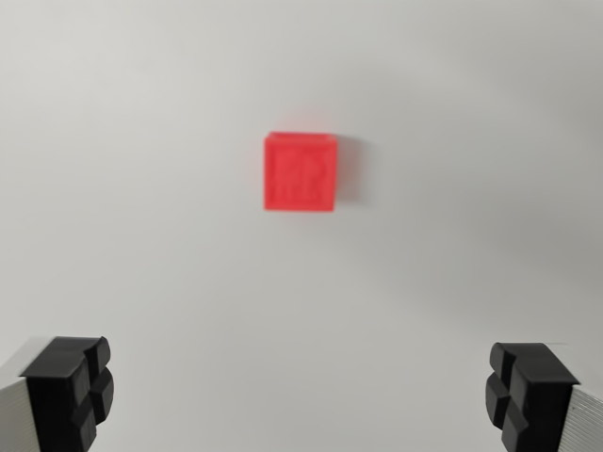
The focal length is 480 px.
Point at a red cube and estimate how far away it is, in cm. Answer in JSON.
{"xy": [300, 160], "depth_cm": 35.3}
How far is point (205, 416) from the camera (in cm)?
47.1
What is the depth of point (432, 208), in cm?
41.4
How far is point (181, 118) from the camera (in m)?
0.393
